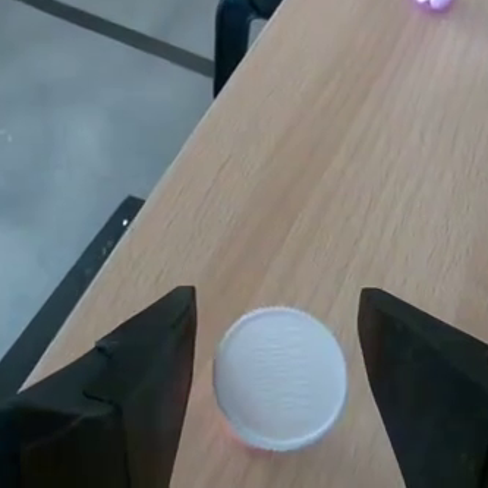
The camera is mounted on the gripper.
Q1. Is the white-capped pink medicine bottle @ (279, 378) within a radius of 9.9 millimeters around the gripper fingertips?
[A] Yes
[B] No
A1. [B]

